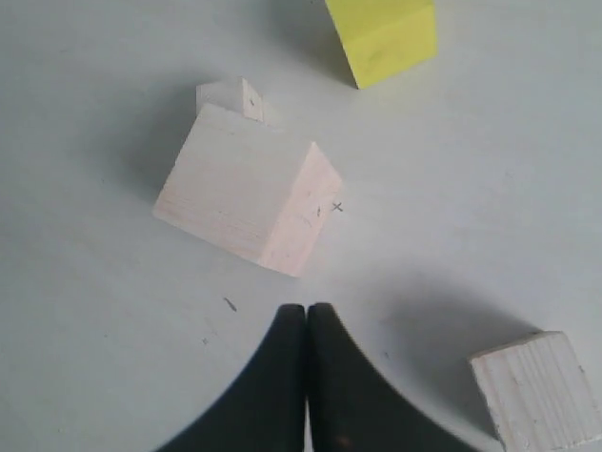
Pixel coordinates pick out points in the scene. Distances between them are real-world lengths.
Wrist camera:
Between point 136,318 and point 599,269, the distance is 32.3 centimeters.
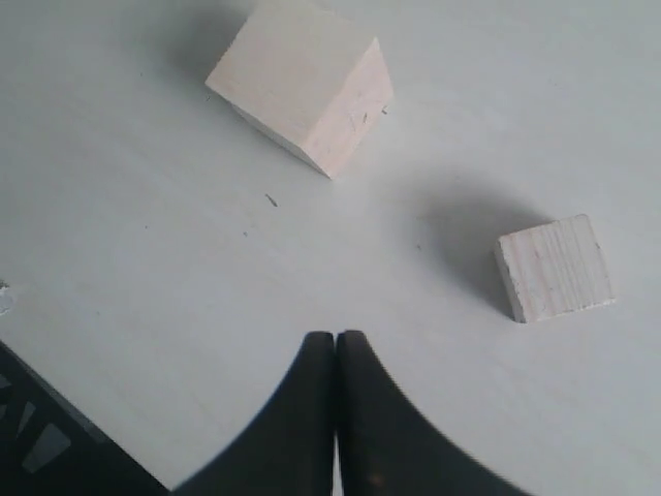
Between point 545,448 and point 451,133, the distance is 21.2 centimeters.
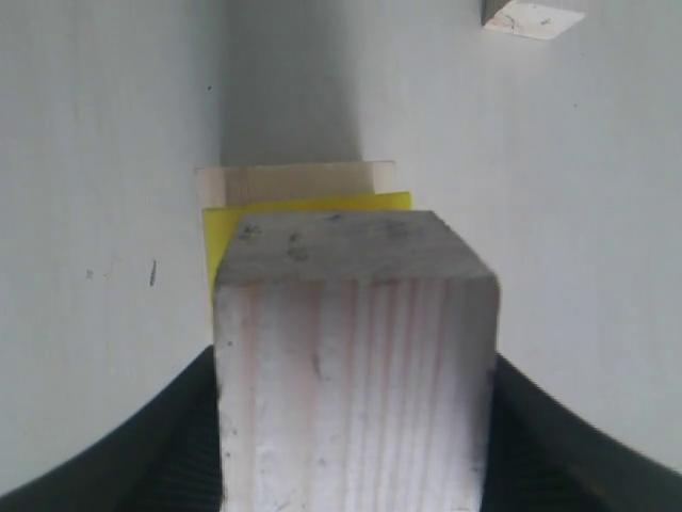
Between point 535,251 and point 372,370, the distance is 24.8 centimeters.
